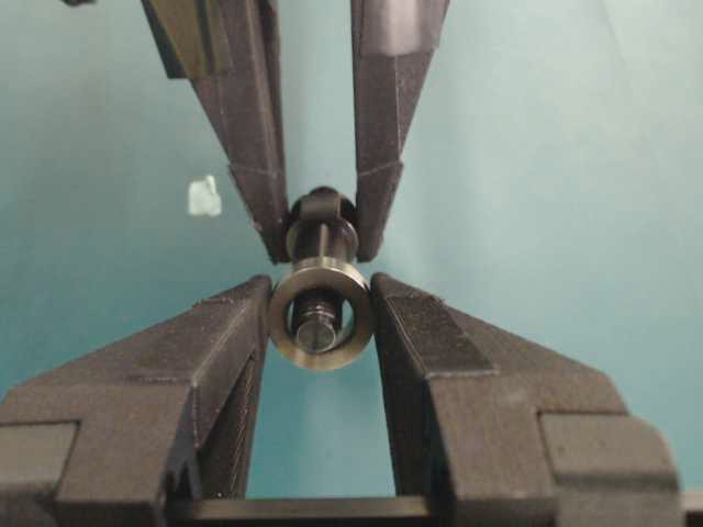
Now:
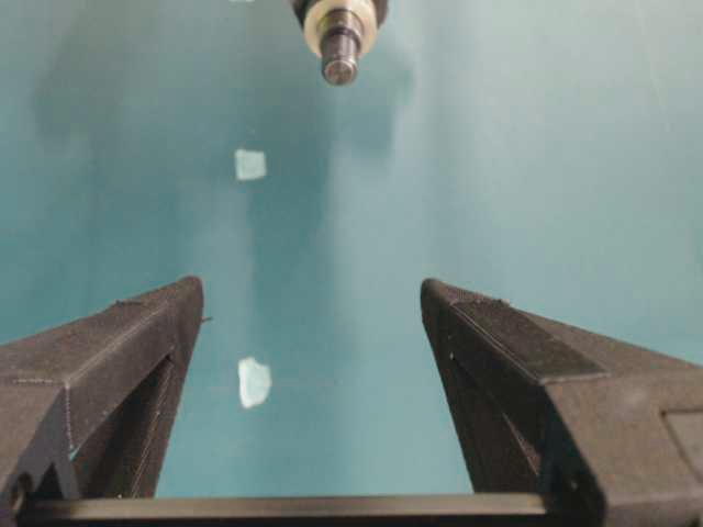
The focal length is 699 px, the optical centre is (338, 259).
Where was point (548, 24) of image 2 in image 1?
[577, 248]
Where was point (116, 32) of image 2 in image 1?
[41, 250]
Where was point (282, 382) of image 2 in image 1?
out of view
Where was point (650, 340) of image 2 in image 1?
out of view
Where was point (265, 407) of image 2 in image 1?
out of view
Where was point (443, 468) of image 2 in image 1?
out of view
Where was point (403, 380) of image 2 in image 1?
out of view
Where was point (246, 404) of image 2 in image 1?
out of view
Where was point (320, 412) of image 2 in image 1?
out of view
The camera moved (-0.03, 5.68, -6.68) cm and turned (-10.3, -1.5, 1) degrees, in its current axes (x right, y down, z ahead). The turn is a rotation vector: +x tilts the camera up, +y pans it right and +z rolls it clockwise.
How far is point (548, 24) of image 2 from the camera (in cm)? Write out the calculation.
Same point in image 1: (577, 248)
Lens distortion: small
With the camera's turn undone = (577, 248) rotated by (10.3, 1.5, -1) degrees = (601, 115)
Disparity in y = 115 - 24 = 91 px
Pixels from centre = 115 - 259 = -144 px
Depth = (focal length * move down - pixels from centre * move ahead) / disparity = (699 * 5.68 - (-144) * (-6.68)) / 91 = (3970.32 - 961.92) / 91 = 3008.4 / 91 = 33.1 cm
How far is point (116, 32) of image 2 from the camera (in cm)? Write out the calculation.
Same point in image 1: (41, 250)
Lens distortion: small
With the camera's turn undone = (41, 250) rotated by (10.3, 1.5, -1) degrees = (56, 129)
Disparity in y = 129 - 32 = 97 px
Pixels from centre = 129 - 259 = -130 px
Depth = (focal length * move down - pixels from centre * move ahead) / disparity = (699 * 5.68 - (-130) * (-6.68)) / 97 = (3970.32 - 868.4) / 97 = 3101.92 / 97 = 32.0 cm
